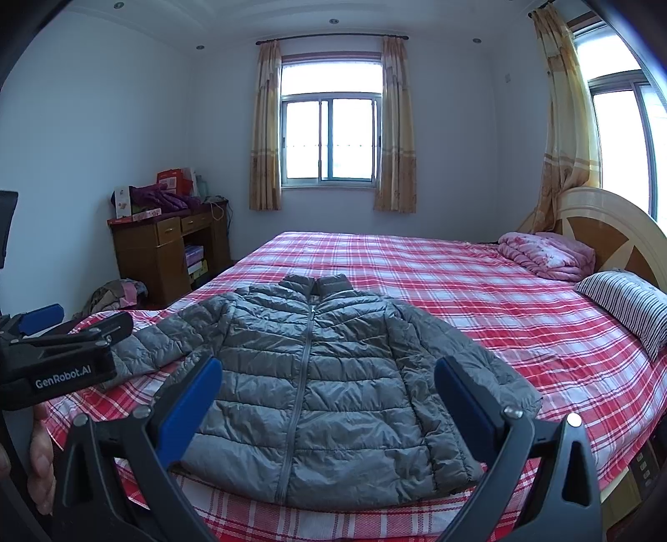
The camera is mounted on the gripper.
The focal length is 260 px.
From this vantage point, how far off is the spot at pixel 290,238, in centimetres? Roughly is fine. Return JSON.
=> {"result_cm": 151}
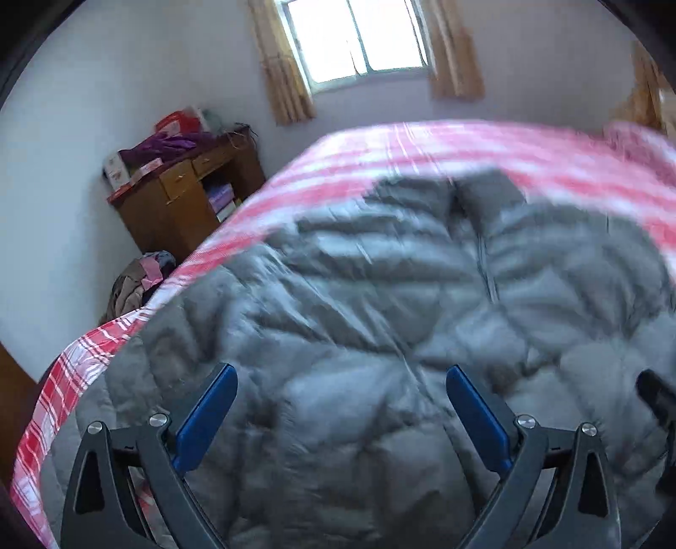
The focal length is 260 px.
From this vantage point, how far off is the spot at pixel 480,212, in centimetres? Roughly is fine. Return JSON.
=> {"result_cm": 26}
